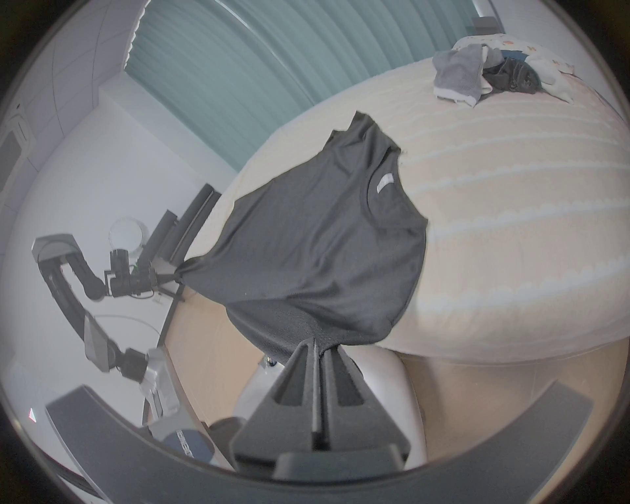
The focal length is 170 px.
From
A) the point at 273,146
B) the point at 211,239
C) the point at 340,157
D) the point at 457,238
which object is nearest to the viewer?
the point at 457,238

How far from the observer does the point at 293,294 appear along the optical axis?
216mm

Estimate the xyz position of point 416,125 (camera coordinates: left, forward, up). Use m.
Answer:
(-0.213, 0.270, 0.265)

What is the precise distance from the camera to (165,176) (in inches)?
65.68

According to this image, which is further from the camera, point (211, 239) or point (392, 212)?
point (211, 239)

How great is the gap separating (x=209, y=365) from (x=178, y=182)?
2.244 metres

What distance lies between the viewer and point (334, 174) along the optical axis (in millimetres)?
333

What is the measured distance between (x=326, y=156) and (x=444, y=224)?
336mm

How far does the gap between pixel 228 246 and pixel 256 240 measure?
0.468ft

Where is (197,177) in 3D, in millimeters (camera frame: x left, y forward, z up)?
(1661, 1992, 1055)

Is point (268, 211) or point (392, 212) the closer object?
point (392, 212)

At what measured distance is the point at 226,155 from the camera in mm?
2164

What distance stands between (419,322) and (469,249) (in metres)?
0.089

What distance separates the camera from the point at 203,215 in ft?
6.745

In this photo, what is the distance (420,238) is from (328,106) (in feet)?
3.564

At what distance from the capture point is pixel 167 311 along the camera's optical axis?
179.0cm

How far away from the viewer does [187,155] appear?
180.5 cm

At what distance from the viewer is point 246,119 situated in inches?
64.15

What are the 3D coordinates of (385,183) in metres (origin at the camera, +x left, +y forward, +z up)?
(-0.105, 0.231, 0.101)

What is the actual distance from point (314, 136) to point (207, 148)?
2.391 meters

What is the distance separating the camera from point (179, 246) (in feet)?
5.973

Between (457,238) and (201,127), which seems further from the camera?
(201,127)

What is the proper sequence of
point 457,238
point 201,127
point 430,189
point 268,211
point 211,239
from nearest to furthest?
point 457,238 < point 430,189 < point 268,211 < point 211,239 < point 201,127
